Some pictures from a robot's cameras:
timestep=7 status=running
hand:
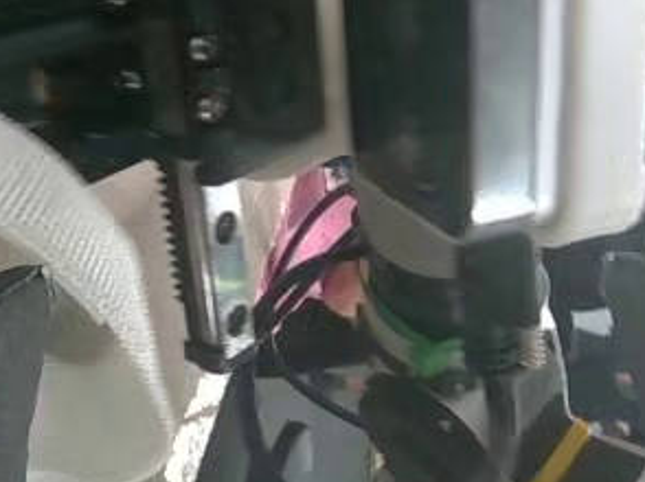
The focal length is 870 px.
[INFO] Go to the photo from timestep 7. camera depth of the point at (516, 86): 4.2 inches
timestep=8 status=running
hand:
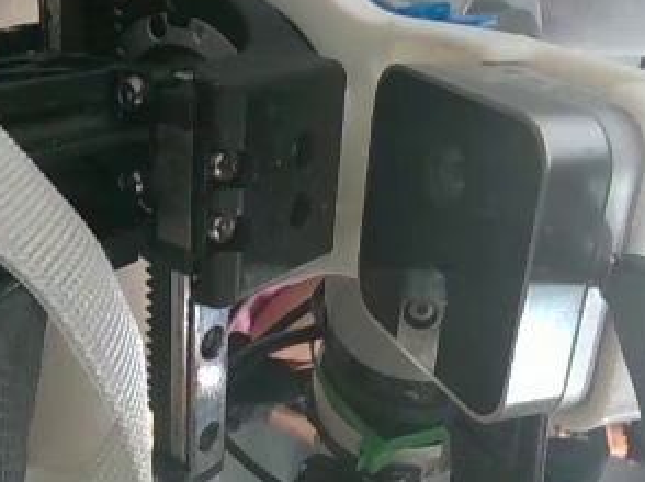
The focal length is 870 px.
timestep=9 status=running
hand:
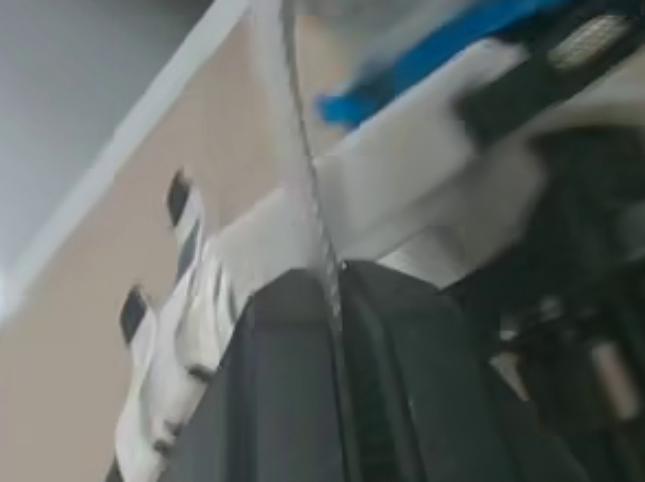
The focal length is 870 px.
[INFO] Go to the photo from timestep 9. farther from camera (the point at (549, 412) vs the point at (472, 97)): the point at (549, 412)
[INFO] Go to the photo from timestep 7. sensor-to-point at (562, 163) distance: 4.4 inches
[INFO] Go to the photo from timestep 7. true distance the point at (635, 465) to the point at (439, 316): 3.8 inches
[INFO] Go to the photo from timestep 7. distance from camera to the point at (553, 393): 12.6 inches
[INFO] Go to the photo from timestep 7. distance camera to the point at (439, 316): 11.0 inches
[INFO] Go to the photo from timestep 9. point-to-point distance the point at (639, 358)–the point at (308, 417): 4.3 inches
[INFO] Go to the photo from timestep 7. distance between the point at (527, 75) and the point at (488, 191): 0.6 inches
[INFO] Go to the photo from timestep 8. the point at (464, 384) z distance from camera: 4.6 inches
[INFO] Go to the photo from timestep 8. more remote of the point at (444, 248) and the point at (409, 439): the point at (409, 439)
